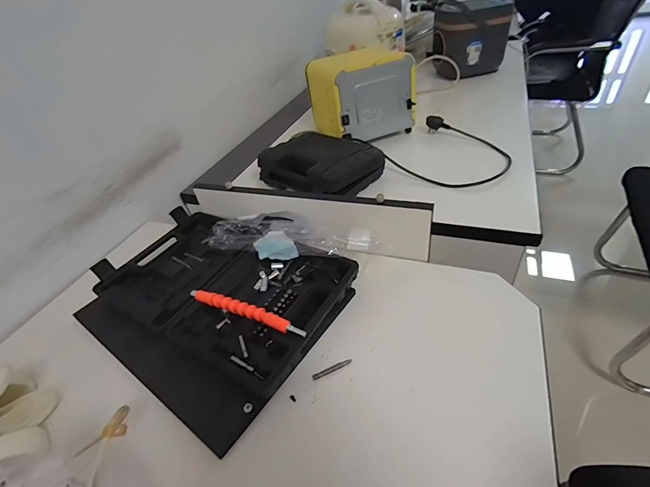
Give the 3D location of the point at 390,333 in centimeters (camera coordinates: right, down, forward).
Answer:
(8.2, 11.1, 41.9)

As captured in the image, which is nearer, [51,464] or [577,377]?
[51,464]

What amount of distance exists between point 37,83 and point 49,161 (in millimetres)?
119

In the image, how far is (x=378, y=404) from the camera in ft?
1.175

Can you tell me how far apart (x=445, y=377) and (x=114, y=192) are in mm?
633

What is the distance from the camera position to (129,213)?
0.656m

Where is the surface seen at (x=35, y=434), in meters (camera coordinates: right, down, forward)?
(-0.302, 0.199, 0.355)

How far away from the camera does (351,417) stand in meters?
0.356

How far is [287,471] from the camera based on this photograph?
0.328 m

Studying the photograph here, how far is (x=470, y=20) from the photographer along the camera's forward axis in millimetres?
918

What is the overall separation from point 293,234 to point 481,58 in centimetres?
86.2

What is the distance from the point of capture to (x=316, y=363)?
0.396 meters

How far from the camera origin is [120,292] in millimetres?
475

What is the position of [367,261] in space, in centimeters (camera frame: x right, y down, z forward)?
(6.4, 2.7, 51.1)

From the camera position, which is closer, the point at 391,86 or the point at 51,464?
the point at 51,464

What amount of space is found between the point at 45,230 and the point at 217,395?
1.348 feet

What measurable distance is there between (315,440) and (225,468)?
8.9 centimetres

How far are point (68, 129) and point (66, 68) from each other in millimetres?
97

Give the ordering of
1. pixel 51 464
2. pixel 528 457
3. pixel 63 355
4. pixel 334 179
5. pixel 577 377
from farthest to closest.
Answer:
pixel 577 377 > pixel 334 179 > pixel 63 355 > pixel 528 457 > pixel 51 464

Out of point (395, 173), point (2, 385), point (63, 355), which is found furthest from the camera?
point (395, 173)

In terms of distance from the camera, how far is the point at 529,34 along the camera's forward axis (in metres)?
1.775

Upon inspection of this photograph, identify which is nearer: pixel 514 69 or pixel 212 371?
pixel 212 371

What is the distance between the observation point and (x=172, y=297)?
473mm
